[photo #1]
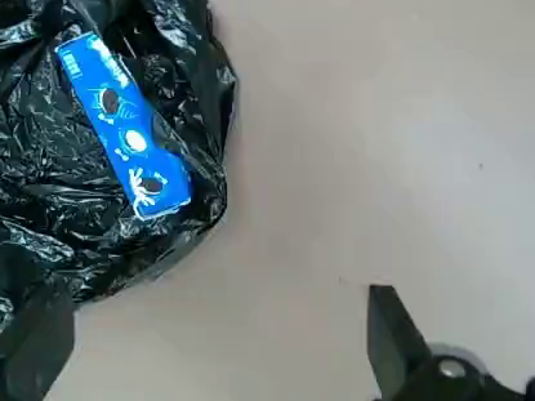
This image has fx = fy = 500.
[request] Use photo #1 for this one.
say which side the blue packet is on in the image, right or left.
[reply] left
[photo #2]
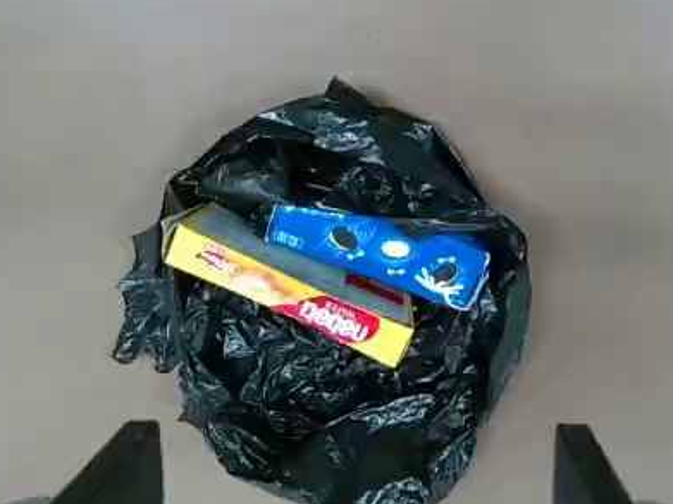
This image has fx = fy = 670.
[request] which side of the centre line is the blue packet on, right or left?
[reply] right
